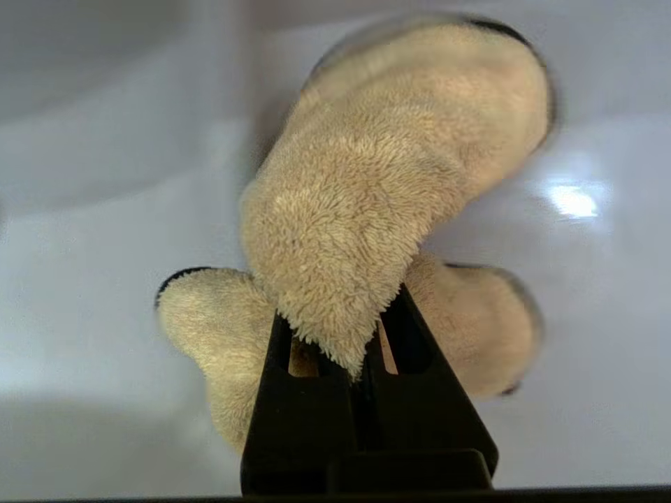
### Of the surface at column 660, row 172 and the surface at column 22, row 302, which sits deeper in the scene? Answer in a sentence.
Between the surface at column 660, row 172 and the surface at column 22, row 302, the greater distance from the camera belongs to the surface at column 22, row 302.

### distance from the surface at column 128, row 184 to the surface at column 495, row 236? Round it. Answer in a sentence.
As the crow flies, the surface at column 128, row 184 to the surface at column 495, row 236 is 0.25 m.

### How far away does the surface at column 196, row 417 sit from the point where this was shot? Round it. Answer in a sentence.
The depth of the surface at column 196, row 417 is 0.32 m.

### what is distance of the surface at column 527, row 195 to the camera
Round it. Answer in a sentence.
From the viewpoint of this photo, the surface at column 527, row 195 is 0.27 m away.

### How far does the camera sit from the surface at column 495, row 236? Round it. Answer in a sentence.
The surface at column 495, row 236 appears at a camera distance of 0.27 m.

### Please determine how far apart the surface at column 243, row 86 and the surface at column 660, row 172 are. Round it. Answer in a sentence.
Measured in 3D, the distance from the surface at column 243, row 86 to the surface at column 660, row 172 is 0.24 m.

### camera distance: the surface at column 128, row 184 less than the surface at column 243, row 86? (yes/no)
No.

